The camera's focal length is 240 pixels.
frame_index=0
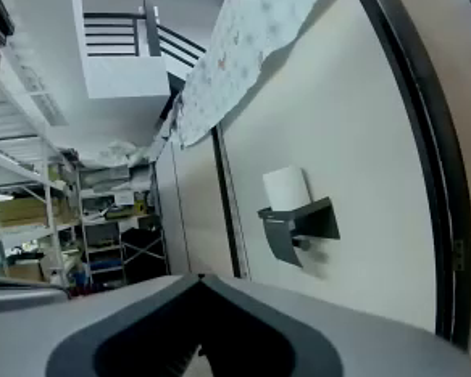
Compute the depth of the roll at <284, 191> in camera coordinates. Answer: 56 centimeters
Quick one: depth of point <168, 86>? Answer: 289 centimeters
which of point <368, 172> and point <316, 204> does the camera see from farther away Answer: point <316, 204>
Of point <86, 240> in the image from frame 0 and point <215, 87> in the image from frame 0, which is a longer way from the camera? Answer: point <86, 240> in the image from frame 0
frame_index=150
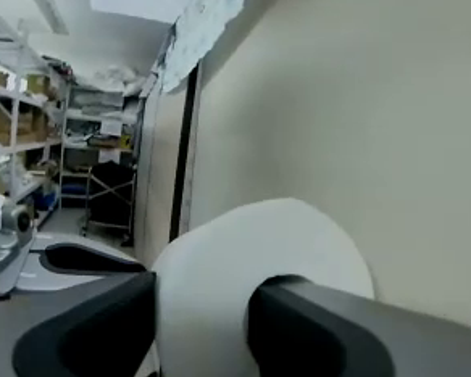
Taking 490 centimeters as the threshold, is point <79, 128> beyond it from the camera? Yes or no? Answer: no
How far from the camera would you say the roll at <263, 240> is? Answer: 10 centimeters
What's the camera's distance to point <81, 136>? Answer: 297 centimeters
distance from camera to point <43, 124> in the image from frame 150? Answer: 205 centimeters
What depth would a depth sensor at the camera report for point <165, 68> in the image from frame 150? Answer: 114 centimeters
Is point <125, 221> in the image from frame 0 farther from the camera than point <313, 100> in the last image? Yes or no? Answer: yes
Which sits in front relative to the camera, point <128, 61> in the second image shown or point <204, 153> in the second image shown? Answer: point <204, 153> in the second image shown
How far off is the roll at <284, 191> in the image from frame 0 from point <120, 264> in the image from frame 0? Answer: 345 centimeters
